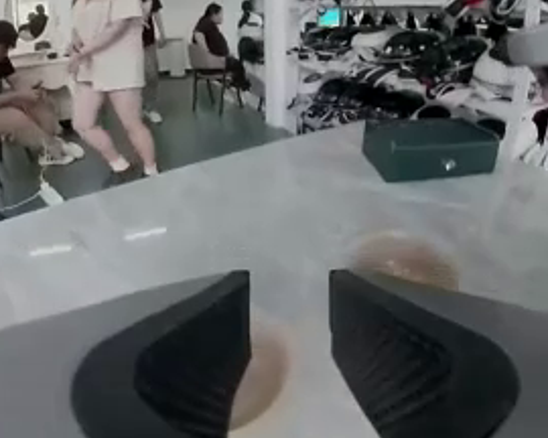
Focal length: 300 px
Of the surface at column 270, row 138 and the surface at column 74, row 266, the shallower in depth is the surface at column 74, row 266.
Looking through the camera, the surface at column 482, row 268 is about 35.7 centimetres away.
The distance between the lens and the surface at column 335, row 108 is 207.1 centimetres.
The actual distance between the surface at column 482, row 262 and the surface at column 335, row 108 is close to 191.5 centimetres.
The depth of the surface at column 49, row 78 is 230.9 centimetres.
Along the camera's viewing axis, the surface at column 482, row 262 is 36.5 centimetres out.
